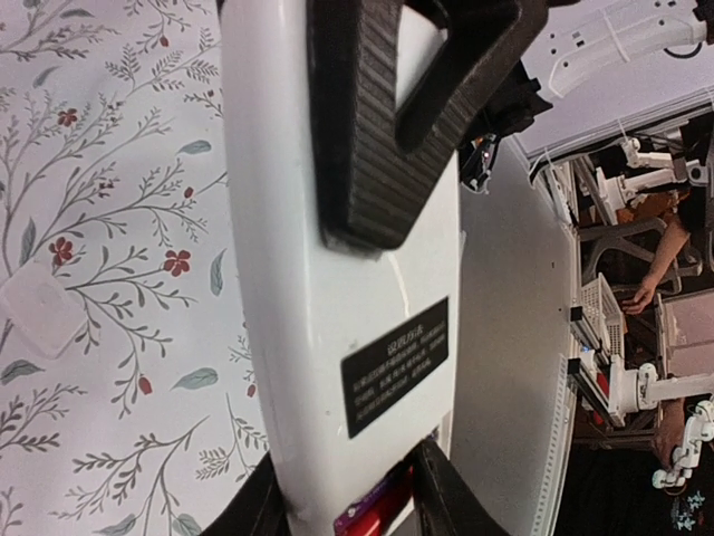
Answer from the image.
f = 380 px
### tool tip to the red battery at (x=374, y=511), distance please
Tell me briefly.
Around 1.9 centimeters to the red battery at (x=374, y=511).

